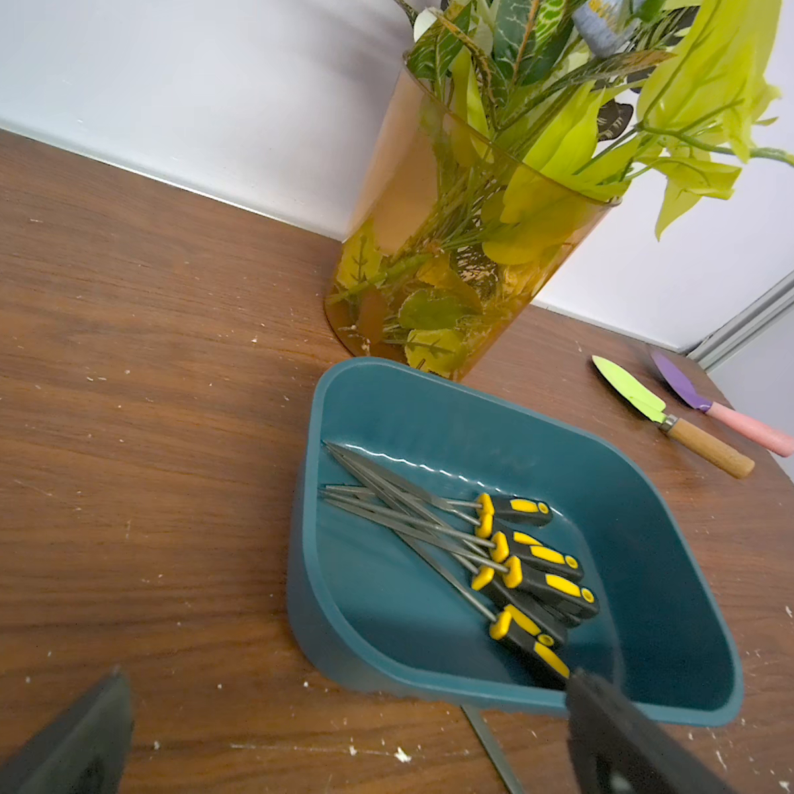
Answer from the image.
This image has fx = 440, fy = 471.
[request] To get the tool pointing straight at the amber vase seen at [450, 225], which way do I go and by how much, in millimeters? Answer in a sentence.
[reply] Slide 71 mm to the right and 68 mm up.
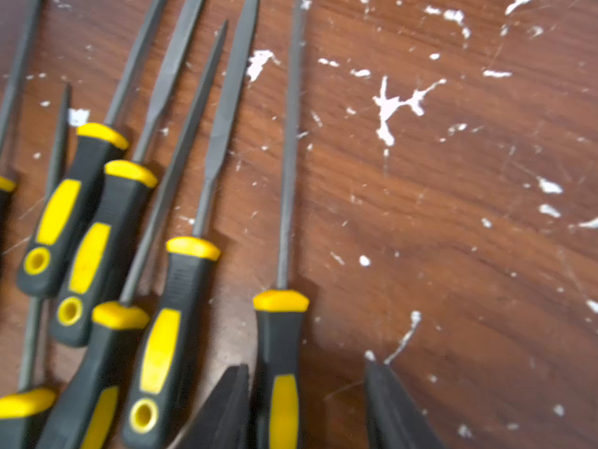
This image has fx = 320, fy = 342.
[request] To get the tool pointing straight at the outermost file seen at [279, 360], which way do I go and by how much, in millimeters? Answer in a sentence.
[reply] Slide 3 mm to the left and 5 mm up.
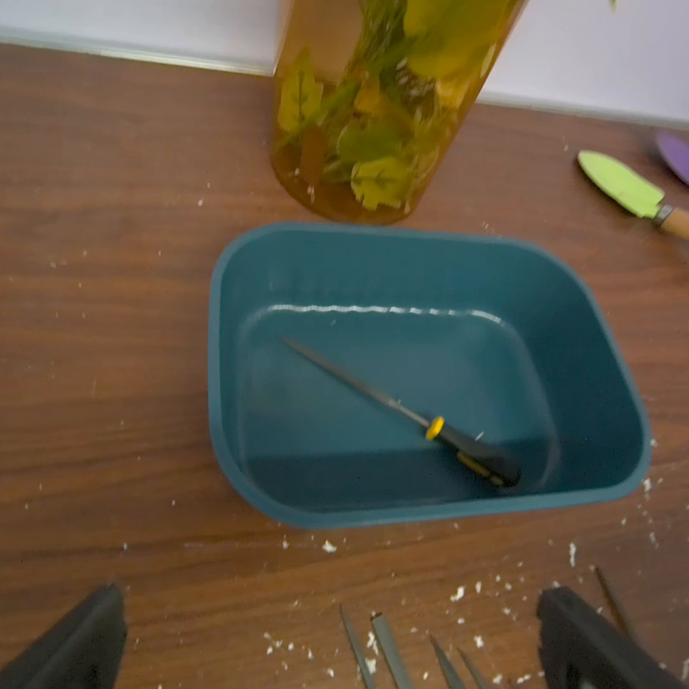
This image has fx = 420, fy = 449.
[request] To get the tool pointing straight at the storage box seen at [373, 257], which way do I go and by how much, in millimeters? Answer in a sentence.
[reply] Slide 32 mm to the right and 14 mm up.
